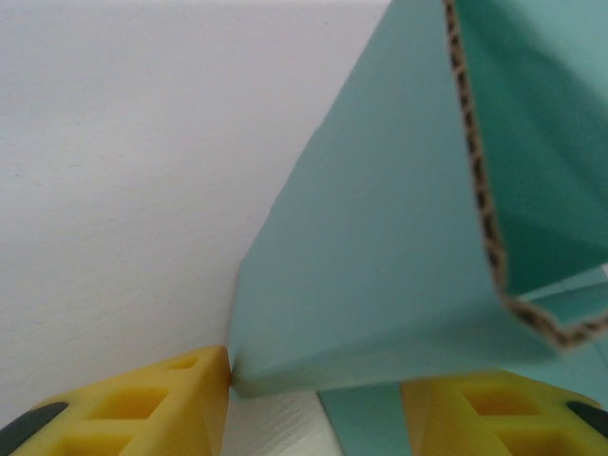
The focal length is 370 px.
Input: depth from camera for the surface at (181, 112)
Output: 0.129 meters.
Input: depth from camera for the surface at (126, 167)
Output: 0.116 meters.
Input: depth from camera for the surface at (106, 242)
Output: 0.108 meters.
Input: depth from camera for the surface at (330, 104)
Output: 0.160 meters.
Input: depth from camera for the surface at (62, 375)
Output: 0.095 meters.
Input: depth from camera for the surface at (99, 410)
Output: 0.064 meters.
